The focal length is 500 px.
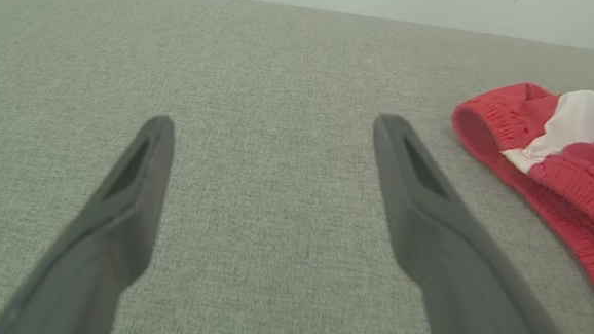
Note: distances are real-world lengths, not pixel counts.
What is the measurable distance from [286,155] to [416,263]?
206 millimetres

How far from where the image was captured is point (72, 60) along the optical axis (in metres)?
0.346

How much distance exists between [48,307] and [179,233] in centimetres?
17.7

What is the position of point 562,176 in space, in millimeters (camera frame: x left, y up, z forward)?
(-137, -4, 264)

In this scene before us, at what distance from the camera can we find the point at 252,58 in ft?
1.217

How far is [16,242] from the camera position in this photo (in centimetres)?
22.7

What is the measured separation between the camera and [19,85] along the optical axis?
1.036 feet

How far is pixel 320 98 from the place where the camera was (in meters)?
0.337

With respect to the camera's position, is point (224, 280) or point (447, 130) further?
point (447, 130)

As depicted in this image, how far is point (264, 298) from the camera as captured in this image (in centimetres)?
22.5

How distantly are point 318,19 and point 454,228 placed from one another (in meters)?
0.407

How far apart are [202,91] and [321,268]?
0.150 meters

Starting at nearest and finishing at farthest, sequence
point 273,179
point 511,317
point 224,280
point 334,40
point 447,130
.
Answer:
point 511,317
point 224,280
point 273,179
point 447,130
point 334,40

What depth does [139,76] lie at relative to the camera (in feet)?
1.099

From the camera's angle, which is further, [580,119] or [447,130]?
[447,130]

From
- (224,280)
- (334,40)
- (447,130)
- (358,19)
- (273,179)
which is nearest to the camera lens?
(224,280)

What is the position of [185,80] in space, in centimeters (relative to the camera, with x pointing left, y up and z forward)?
(7.6, 5.9, 33.6)

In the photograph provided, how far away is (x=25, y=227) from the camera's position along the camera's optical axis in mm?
233

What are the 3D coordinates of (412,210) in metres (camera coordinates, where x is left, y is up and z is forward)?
(-0.019, -0.007, 0.086)

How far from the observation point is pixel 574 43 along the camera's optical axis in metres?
0.688

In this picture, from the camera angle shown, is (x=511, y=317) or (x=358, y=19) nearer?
(x=511, y=317)

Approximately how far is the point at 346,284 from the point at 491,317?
16.9cm
